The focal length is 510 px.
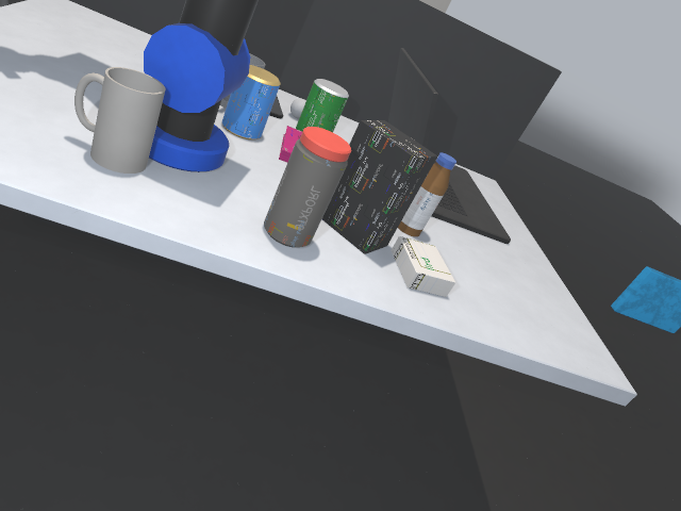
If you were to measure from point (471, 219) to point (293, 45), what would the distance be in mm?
603

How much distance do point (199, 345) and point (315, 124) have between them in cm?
66.8

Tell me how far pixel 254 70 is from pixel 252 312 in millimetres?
815

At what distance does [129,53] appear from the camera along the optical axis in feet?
3.31

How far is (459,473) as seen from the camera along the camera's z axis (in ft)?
4.42

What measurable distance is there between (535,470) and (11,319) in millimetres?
1428

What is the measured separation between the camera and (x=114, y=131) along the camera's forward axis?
625 mm

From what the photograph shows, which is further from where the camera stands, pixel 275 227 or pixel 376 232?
pixel 376 232

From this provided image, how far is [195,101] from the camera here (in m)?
0.68

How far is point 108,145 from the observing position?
2.084 ft

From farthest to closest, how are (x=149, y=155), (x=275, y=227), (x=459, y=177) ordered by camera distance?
(x=459, y=177) > (x=149, y=155) > (x=275, y=227)

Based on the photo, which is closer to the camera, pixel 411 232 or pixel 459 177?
pixel 411 232

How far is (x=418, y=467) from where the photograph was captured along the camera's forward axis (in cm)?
130.5

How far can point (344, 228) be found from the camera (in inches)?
29.93

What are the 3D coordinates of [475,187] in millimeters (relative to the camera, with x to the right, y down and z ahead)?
(316, -159, 1204)

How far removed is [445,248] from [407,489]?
0.68 metres

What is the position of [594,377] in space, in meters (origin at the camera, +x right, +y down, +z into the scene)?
(0.366, 0.176, 0.738)

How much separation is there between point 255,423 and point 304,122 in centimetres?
69.8

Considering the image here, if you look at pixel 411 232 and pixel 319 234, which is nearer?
pixel 319 234

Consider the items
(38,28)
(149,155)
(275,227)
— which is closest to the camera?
(275,227)

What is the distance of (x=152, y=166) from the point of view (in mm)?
702

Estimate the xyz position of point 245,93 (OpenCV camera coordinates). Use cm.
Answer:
(-16.0, -27.3, 86.0)

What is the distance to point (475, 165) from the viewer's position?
4.579 feet
